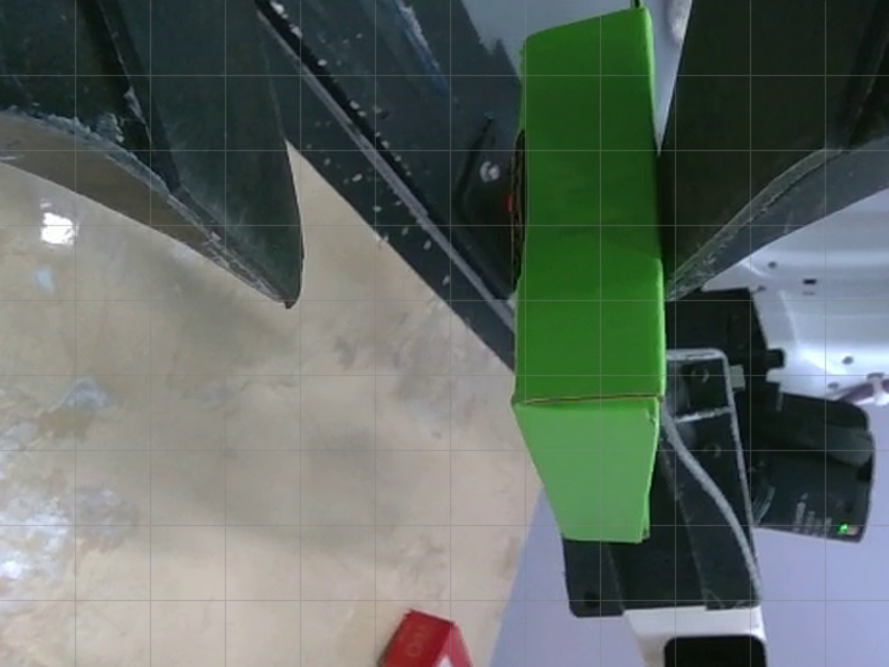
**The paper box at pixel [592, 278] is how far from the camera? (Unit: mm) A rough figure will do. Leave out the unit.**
128

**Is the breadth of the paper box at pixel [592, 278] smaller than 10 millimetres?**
no

